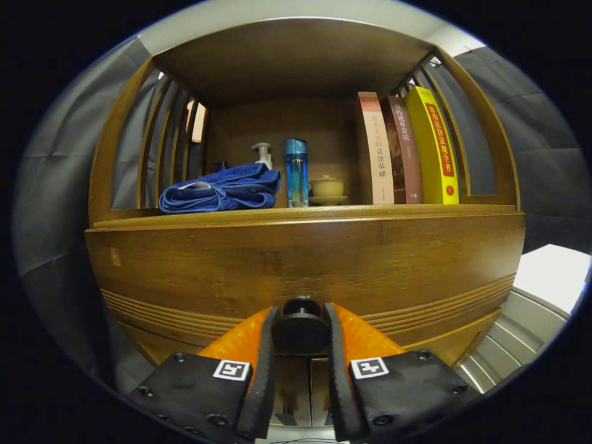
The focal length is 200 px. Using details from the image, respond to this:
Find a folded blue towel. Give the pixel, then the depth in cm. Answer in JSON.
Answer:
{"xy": [221, 189], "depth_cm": 26.5}

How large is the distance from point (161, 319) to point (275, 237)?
0.166m

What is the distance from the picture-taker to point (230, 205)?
274mm

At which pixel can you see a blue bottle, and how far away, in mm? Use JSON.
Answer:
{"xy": [296, 171], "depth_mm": 462}

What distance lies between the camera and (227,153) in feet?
1.721

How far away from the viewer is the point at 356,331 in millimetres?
103

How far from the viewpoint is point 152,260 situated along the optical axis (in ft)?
0.508

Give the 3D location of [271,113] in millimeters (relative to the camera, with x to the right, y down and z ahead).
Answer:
(-74, -367, 509)

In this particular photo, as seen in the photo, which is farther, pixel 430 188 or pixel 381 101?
pixel 381 101

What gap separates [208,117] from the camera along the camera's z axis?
0.502 meters

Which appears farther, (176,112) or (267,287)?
(176,112)

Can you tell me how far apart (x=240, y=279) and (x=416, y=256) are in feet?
0.490

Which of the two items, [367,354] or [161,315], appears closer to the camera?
[367,354]

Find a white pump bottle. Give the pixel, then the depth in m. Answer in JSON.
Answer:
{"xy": [263, 154], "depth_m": 0.486}

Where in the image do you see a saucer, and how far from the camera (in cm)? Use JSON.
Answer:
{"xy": [328, 200], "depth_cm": 44.4}

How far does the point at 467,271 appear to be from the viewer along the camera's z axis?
0.146m

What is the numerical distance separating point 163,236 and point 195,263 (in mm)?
43

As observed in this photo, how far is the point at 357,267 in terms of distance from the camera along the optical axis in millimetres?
150

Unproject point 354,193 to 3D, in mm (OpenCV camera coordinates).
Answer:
(156, -89, 517)

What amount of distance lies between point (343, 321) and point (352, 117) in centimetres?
58.6

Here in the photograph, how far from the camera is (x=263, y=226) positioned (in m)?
0.150
